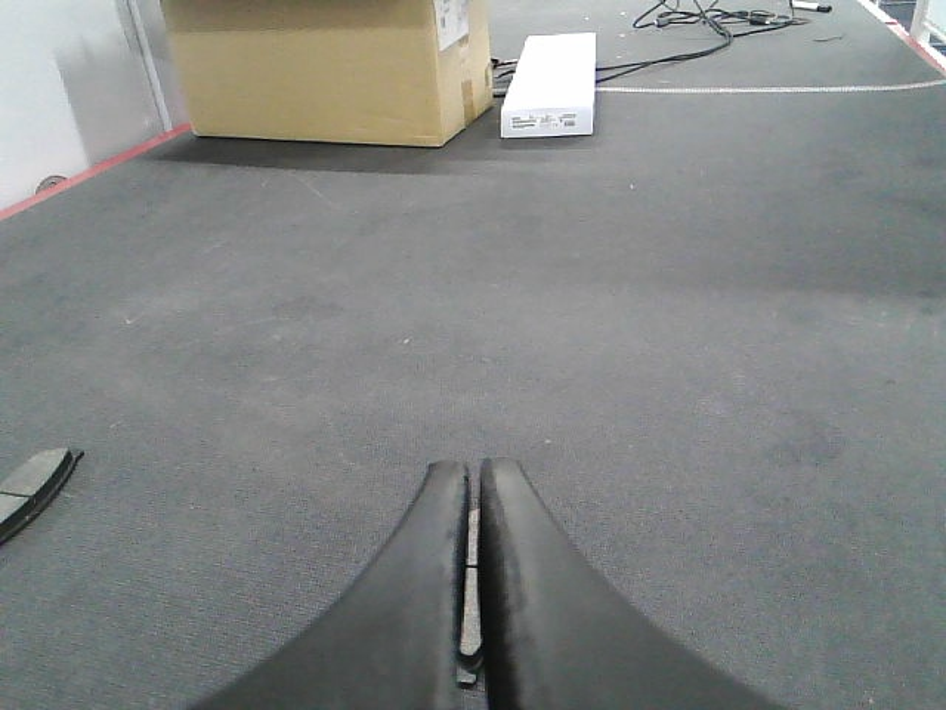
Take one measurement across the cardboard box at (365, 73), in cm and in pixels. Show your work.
Physical span ~ 51.0 cm
Edge pixels: (179, 73), (491, 73)
Apparent span = 491 - 179 = 312 px
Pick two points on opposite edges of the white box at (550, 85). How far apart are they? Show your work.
Physical span ~ 13.8 cm
Edge pixels: (510, 85), (594, 85)
Apparent span = 594 - 510 = 84 px
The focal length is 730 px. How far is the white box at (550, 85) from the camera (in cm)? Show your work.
Distance from the camera = focal length * physical span / apparent span = 730 * 13.8 / 84 = 119.9 cm
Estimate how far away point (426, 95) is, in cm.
107.2
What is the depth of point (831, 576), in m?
0.391
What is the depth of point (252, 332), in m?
0.618
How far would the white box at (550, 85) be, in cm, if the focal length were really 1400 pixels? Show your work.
Distance from the camera = focal length * physical span / apparent span = 1400 * 13.8 / 84 = 230.0 cm
